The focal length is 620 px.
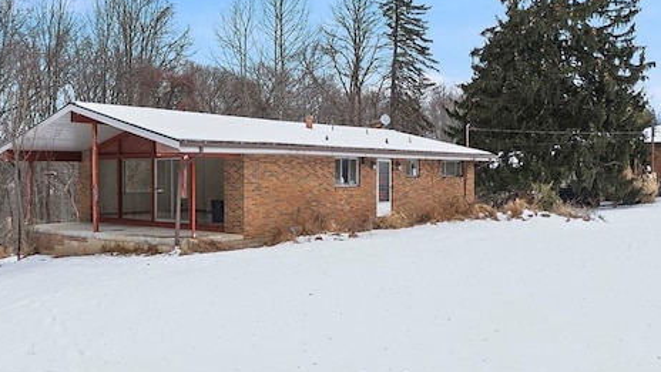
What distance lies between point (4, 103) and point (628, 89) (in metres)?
24.6

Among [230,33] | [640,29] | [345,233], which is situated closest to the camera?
[345,233]

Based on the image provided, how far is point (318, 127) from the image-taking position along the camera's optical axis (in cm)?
1867

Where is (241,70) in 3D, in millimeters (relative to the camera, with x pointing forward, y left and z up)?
(31307, 4551, 5886)

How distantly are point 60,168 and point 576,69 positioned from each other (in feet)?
71.9

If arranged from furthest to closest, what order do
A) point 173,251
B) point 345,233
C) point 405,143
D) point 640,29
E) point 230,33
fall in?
point 230,33
point 640,29
point 405,143
point 345,233
point 173,251

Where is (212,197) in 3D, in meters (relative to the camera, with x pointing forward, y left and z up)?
(16.18, 3.11, -0.30)

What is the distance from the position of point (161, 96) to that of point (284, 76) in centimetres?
645

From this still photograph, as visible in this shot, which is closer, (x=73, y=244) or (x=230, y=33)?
(x=73, y=244)

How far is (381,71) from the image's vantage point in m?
35.2

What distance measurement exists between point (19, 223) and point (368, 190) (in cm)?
848

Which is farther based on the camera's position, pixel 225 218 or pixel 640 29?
pixel 640 29

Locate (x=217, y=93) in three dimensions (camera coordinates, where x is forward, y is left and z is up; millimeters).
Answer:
(31094, 5758, 4702)

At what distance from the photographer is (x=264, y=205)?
13468mm

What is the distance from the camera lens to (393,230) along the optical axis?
15889mm

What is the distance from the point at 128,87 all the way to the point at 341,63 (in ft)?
40.7

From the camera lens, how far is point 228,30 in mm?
32068

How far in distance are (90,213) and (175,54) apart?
15054 millimetres

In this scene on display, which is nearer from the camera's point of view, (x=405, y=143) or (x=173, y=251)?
(x=173, y=251)

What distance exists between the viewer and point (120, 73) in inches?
1076

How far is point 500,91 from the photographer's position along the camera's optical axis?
26.5 m

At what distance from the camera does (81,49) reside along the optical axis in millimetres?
26688

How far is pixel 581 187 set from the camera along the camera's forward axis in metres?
26.0
